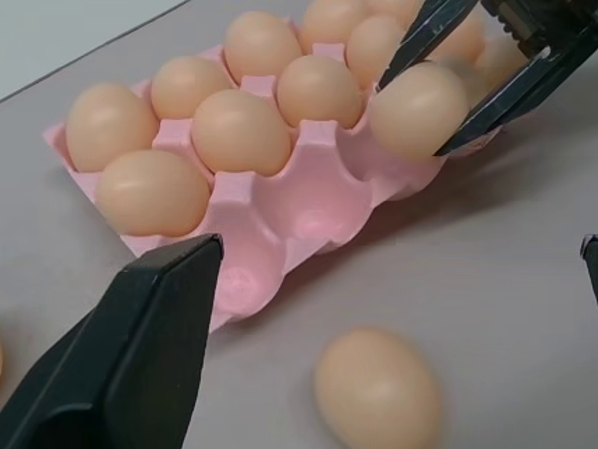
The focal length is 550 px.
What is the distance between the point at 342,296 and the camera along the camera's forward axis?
0.23 metres

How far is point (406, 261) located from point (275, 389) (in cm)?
7.9

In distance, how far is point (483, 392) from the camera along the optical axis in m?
0.20

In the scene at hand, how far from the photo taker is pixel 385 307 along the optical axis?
222 millimetres

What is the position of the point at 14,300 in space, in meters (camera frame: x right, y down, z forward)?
(-0.113, 0.031, 0.230)

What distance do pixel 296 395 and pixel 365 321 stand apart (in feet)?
0.13

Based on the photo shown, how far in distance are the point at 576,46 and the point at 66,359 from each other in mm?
207

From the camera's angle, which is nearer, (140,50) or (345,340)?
(345,340)

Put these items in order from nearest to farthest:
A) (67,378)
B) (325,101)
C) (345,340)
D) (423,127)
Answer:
(67,378)
(345,340)
(423,127)
(325,101)

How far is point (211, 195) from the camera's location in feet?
0.75

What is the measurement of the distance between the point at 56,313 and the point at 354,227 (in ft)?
0.40

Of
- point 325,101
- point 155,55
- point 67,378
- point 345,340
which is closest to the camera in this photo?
point 67,378

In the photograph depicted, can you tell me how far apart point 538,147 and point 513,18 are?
0.255 feet

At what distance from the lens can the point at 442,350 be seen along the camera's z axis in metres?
0.21

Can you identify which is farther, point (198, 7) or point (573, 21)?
point (198, 7)

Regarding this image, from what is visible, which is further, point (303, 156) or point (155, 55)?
point (155, 55)

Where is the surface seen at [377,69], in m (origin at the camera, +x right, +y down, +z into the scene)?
(0.038, -0.075, 0.264)

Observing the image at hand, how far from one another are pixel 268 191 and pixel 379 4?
0.487 feet

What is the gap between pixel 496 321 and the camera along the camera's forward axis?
214 mm

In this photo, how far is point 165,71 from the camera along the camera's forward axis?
253 millimetres

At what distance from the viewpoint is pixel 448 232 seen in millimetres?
245

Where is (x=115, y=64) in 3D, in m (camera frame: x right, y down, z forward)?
(-0.108, -0.094, 0.335)

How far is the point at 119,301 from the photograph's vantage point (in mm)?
73
